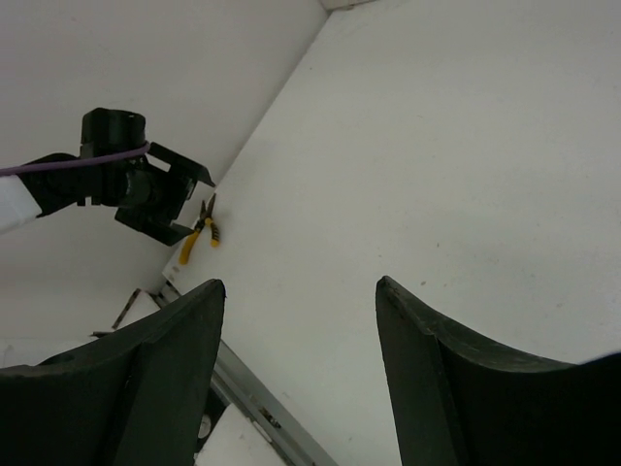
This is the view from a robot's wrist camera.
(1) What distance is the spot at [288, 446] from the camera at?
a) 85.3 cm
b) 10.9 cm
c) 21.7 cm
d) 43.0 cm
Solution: d
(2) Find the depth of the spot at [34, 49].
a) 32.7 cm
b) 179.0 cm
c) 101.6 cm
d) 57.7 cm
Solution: d
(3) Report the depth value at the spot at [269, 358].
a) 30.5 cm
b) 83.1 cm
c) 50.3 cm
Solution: c
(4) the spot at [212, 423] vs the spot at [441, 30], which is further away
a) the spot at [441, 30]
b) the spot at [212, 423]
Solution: a
